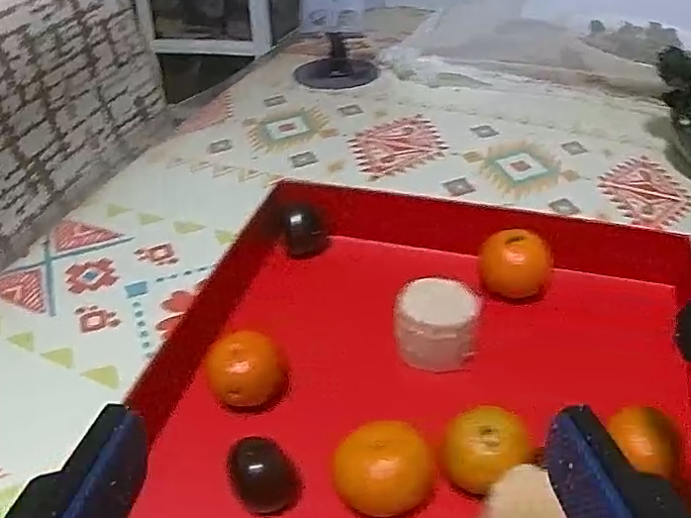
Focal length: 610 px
<question>check: width of the orange at x=383, y=467 < 0.7 inches? Return a boolean.</question>
<answer>False</answer>
